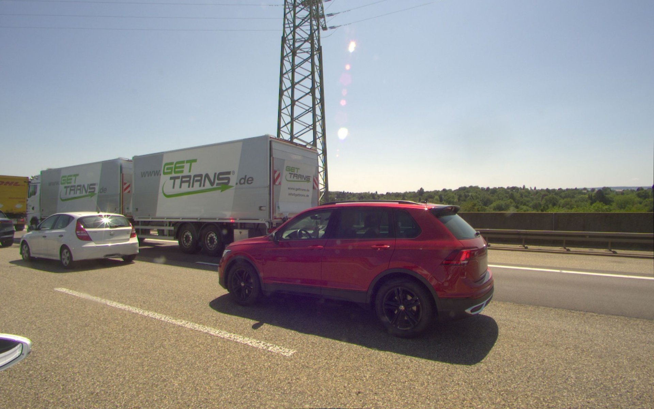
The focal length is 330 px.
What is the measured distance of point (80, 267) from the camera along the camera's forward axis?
29.6ft

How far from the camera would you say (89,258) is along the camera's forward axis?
9136mm

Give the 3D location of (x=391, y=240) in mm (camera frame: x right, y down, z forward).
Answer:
(801, 357, 4162)

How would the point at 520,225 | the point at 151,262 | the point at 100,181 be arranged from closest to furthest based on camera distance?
the point at 151,262, the point at 520,225, the point at 100,181

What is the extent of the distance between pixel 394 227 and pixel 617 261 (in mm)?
10420

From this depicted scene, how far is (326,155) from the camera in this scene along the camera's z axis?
52.1 metres

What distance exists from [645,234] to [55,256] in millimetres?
18216

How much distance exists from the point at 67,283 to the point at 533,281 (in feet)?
32.7

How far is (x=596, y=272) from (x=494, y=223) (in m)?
6.04

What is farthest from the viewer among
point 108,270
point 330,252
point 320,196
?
point 320,196

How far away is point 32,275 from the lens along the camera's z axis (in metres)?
7.87

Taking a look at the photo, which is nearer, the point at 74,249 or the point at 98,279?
the point at 98,279

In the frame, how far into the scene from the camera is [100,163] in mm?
15056

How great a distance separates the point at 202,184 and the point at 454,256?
947 cm

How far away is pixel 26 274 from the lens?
7.99m

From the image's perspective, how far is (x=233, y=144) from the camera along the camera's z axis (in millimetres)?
10597

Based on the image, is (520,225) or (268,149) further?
(520,225)

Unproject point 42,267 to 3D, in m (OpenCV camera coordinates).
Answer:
(-7.76, 1.47, 9.09)

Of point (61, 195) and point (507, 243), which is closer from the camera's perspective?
point (507, 243)

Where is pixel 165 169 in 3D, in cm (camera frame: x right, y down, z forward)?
(-601, -149, 1243)

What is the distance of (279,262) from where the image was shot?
493cm

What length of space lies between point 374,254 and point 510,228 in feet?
40.7

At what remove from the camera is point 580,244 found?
13016 mm
